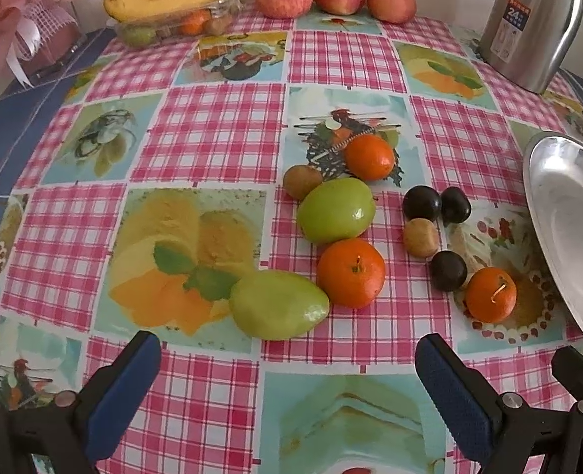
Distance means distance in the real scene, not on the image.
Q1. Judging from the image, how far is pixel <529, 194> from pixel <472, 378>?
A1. about 18.9 cm

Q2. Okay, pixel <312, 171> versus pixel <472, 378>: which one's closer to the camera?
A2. pixel <472, 378>

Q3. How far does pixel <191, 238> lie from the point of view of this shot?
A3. about 20.5 cm

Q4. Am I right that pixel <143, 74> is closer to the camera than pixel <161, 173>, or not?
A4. no

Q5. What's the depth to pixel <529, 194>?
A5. about 18.4 cm

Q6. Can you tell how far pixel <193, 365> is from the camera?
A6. about 16.7 cm

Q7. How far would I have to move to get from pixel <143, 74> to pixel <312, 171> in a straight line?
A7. about 25.4 cm

